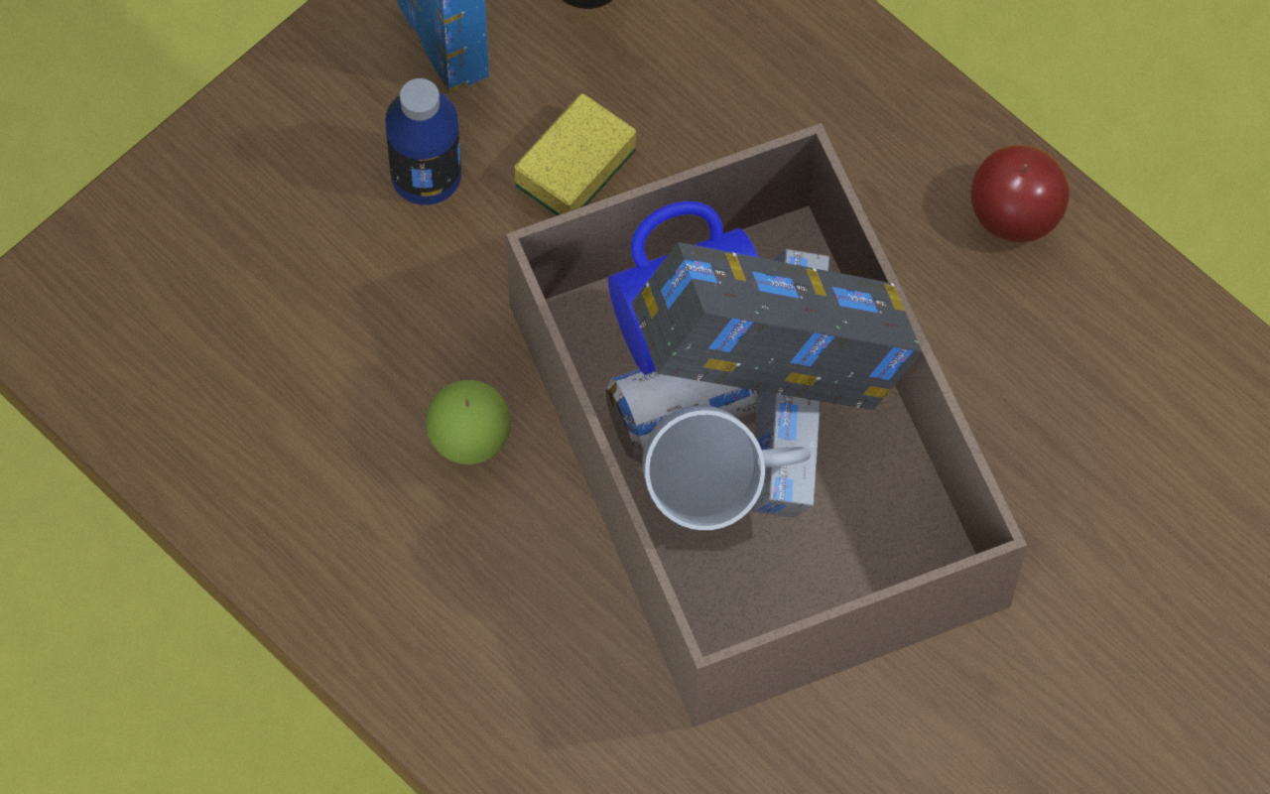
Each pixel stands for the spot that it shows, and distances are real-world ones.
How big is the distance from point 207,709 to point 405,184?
78.1 cm

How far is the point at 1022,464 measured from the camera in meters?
2.91

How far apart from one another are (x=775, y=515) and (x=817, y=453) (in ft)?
0.30

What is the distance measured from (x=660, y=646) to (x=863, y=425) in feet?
0.80

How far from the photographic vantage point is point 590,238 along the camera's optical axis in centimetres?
289.8

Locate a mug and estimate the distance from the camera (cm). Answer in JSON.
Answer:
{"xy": [708, 466], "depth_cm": 281.7}

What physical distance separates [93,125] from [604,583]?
3.881ft

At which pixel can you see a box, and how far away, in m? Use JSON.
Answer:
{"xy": [775, 327], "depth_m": 2.710}

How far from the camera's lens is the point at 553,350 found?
283.0 centimetres

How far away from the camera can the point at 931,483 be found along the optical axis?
9.497 ft

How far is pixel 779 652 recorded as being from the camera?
8.989ft

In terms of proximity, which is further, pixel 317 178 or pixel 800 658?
pixel 317 178

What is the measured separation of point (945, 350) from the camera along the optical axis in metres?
2.95

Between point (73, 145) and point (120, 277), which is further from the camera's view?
point (73, 145)

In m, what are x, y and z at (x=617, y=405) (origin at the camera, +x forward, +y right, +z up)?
(2.855, -0.013, -0.006)

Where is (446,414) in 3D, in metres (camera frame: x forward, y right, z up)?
(2.857, -0.143, -0.013)

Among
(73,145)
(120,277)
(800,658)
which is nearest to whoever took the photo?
(800,658)

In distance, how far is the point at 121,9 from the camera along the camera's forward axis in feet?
12.77

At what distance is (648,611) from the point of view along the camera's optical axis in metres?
2.83
